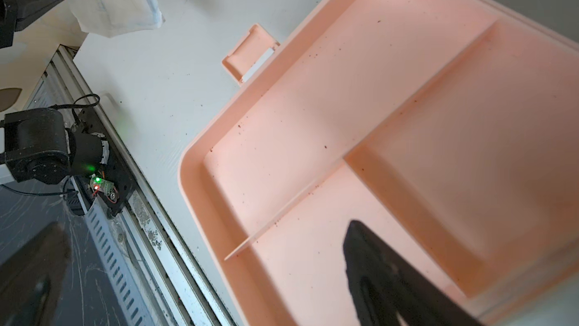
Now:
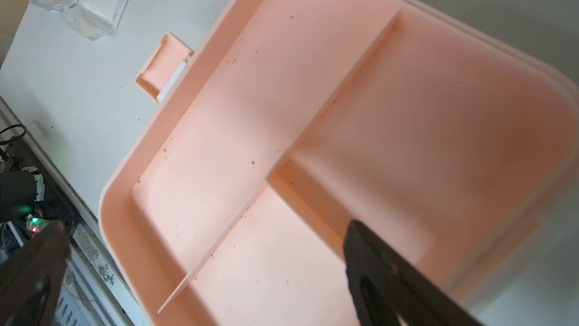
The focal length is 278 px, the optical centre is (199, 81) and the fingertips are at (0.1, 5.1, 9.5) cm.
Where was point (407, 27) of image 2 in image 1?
[501, 40]
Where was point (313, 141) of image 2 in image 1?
[389, 135]
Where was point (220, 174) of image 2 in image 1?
[291, 153]
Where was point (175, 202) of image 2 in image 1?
[244, 173]
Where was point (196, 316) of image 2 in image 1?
[254, 274]
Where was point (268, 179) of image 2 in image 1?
[343, 161]
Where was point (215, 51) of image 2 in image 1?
[300, 44]
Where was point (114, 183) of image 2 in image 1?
[192, 147]
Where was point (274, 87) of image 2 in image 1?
[354, 82]
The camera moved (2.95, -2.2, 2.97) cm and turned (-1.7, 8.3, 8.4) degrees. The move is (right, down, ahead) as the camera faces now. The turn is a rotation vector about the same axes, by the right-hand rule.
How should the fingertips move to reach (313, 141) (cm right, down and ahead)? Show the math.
In image 1: (389, 135)
Lens distortion: small
With the camera's turn undone = (389, 135) rotated by (1.7, -8.3, -8.4) degrees = (339, 99)
Shift in y = 99 - 141 = -42 px
Pixels from centre = 99 - 81 = 18 px
Depth = (focal length × move down - pixels from centre × move ahead) / shift = (278 × (-2.2) - 18 × 2.97) / (-42) = (-611.6 - 53.46) / (-42) = -665.06 / (-42) = 15.8 cm
Right of the camera ≈ 6.5 cm
Down from the camera ≈ 3.2 cm
Offset = (right, down, depth) - fingertips = (6.5, 3.2, 15.8) - (0.1, 5.1, 9.5) = (6.4, -1.9, 6.3) cm
Between the fingers? no
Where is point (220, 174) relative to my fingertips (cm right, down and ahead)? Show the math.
In image 1: (291, 153)
Lens distortion: small
With the camera's turn undone = (291, 153) rotated by (1.7, -8.3, -8.4) degrees = (256, 131)
Shift in y = 131 - 174 = -43 px
Pixels from centre = 131 - 81 = 50 px
Depth = (focal length × move down - pixels from centre × move ahead) / shift = (278 × (-2.2) - 50 × 2.97) / (-43) = (-611.6 - 148.5) / (-43) = -760.1 / (-43) = 17.7 cm
Right of the camera ≈ 1.3 cm
Down from the camera ≈ 5.5 cm
Offset = (right, down, depth) - fingertips = (1.3, 5.5, 17.7) - (0.1, 5.1, 9.5) = (1.2, 0.4, 8.2) cm
Between the fingers? no
